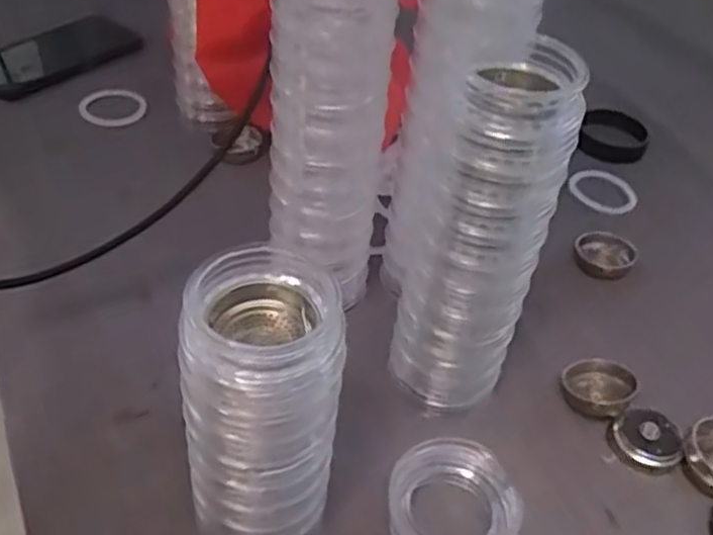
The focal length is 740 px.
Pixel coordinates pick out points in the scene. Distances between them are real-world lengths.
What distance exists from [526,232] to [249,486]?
0.18 meters

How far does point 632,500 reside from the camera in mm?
427

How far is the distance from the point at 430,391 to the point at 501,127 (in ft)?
0.60

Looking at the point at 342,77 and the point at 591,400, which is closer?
the point at 342,77

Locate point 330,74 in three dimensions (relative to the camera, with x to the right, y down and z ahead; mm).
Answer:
(-14, -106, 403)

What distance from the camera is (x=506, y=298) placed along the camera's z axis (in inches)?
15.47

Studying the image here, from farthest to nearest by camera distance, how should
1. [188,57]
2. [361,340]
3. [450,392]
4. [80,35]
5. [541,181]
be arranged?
[80,35] > [188,57] > [361,340] > [450,392] > [541,181]

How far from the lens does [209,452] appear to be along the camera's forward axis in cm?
33.5

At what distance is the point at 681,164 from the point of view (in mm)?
696

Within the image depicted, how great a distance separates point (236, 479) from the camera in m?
0.33

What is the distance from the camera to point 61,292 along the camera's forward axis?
48.8cm

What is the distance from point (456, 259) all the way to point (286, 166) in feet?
0.45

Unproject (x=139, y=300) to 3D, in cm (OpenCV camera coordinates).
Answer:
(-14.8, 2.3, 50.1)

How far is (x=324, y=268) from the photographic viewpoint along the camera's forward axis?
1.582ft

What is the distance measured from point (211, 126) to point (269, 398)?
0.44m

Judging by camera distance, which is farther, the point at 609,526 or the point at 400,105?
the point at 400,105

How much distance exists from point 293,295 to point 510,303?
14.0cm

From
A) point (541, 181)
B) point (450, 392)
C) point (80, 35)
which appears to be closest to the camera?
point (541, 181)

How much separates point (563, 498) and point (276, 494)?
179 mm

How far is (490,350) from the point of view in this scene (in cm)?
42.3

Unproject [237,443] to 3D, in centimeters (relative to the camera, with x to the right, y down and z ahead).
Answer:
(-5.0, 7.4, 31.0)

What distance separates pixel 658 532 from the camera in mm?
414

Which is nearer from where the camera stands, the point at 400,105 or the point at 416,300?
the point at 416,300
